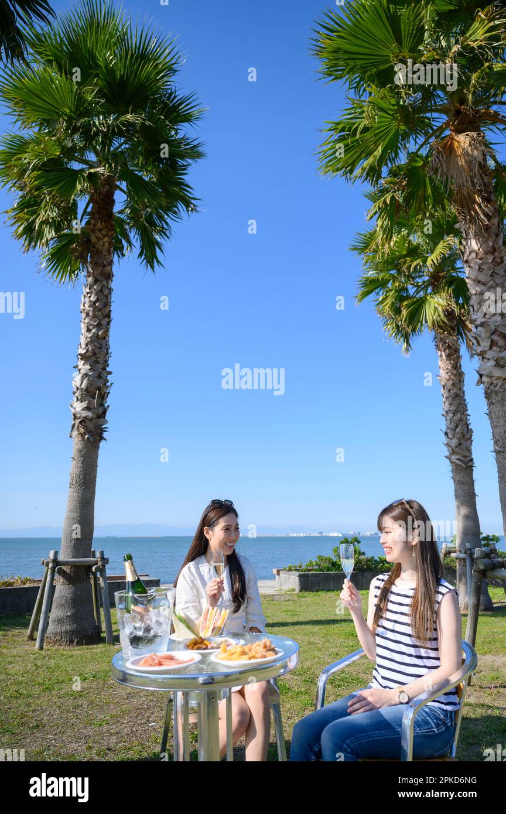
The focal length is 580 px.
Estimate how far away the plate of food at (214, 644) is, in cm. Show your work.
Endpoints: (183, 645), (244, 642)
True size ≈ 29.4 cm
Size in pixels = √((244 − 183)² + (645 − 642)²) = 61 px
Depth = focal length × true size / size in pixels = 580 × 29.4 / 61 = 279.5 cm
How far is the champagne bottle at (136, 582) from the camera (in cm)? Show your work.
Endpoints: (125, 554), (129, 611)
True size ≈ 27.8 cm
Size in pixels = √((129 − 125)² + (611 − 554)²) = 57 px
Depth = focal length × true size / size in pixels = 580 × 27.8 / 57 = 282.9 cm
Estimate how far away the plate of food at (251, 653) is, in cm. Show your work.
Endpoints: (212, 658), (280, 651)
True size ≈ 29.8 cm
Size in pixels = √((280 − 212)² + (658 − 651)²) = 68 px
Depth = focal length × true size / size in pixels = 580 × 29.8 / 68 = 254.2 cm
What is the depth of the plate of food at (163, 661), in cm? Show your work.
Endpoints: (125, 665), (200, 658)
True size ≈ 31.7 cm
Size in pixels = √((200 − 125)² + (665 − 658)²) = 75 px
Depth = focal length × true size / size in pixels = 580 × 31.7 / 75 = 245.1 cm
